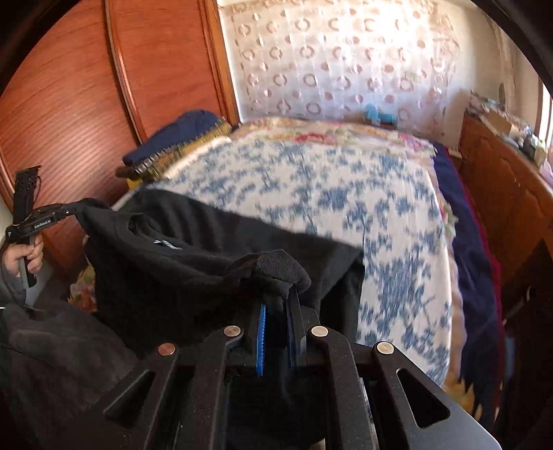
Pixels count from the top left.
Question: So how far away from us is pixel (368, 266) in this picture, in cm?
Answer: Roughly 20.0 cm.

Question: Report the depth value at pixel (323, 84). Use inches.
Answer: Roughly 63.9 in.

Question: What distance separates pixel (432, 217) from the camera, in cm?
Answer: It's 23.4 cm away.

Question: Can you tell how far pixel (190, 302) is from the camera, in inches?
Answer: Its depth is about 5.2 in.

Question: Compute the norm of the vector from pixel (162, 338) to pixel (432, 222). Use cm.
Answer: About 31.9 cm.

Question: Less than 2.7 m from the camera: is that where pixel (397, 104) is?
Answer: Yes

